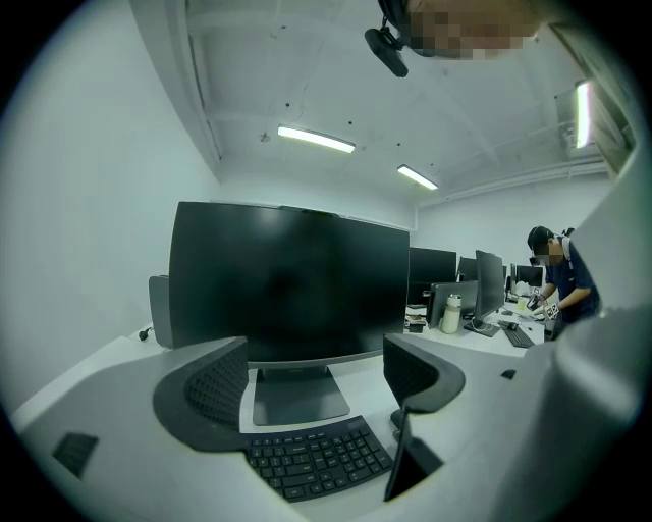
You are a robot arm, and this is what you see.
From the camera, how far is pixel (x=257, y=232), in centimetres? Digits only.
26.8
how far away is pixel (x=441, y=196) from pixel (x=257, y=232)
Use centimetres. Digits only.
493.7
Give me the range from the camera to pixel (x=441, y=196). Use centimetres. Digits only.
345.7
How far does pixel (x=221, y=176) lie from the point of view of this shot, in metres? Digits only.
2.711
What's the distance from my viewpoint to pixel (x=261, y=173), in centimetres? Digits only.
297.8
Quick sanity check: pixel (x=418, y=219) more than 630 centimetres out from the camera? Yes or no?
no
